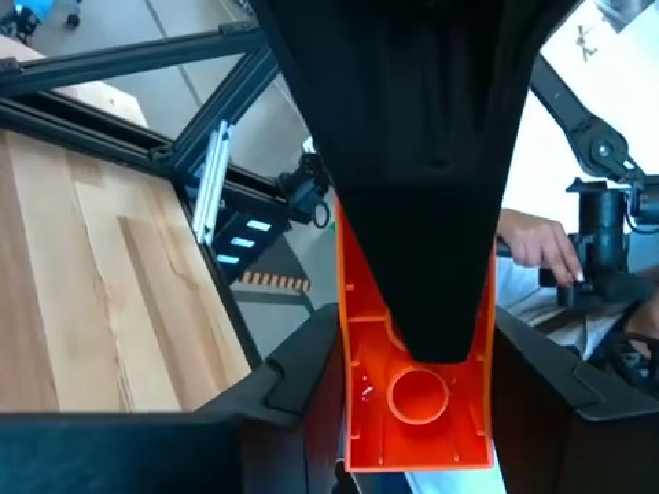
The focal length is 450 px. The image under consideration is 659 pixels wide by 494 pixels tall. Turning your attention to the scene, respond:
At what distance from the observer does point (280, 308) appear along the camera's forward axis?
2042 mm

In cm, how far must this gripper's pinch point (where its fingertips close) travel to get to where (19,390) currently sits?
30.1

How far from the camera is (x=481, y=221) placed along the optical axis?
0.070 meters

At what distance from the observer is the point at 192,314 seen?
45.7cm

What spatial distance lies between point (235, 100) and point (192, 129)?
6.7 cm

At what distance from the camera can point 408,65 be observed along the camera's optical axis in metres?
0.061

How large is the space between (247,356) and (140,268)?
0.137m

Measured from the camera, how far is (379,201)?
0.071m

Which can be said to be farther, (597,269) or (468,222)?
(597,269)

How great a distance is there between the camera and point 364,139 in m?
0.066

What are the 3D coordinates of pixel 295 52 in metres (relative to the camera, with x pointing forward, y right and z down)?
(0.061, -0.004, -0.026)

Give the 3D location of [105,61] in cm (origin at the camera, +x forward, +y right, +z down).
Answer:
(45.6, -21.8, -18.2)

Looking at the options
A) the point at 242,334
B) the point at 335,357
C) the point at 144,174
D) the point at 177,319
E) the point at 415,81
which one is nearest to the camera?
the point at 415,81

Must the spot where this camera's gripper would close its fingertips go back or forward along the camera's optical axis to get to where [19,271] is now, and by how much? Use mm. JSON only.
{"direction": "forward", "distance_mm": 254}

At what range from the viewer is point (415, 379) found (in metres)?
0.093

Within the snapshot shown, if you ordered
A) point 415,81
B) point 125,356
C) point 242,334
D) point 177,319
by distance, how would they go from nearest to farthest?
point 415,81
point 125,356
point 177,319
point 242,334

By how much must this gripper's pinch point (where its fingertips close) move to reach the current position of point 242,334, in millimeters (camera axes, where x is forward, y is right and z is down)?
(376, -112, 73)

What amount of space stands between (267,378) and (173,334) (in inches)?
14.98

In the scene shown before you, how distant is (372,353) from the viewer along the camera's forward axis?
0.313 feet

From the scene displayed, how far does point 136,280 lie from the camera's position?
0.438m

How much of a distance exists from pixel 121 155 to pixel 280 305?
61.54 inches

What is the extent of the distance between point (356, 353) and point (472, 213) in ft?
0.138

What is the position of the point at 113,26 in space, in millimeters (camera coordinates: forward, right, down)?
(2137, -987, -1013)

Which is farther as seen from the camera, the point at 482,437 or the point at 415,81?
the point at 482,437

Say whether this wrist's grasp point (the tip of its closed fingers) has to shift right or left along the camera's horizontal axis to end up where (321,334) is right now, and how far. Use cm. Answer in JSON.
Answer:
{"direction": "left", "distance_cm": 2.2}

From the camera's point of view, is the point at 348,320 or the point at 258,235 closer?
the point at 348,320
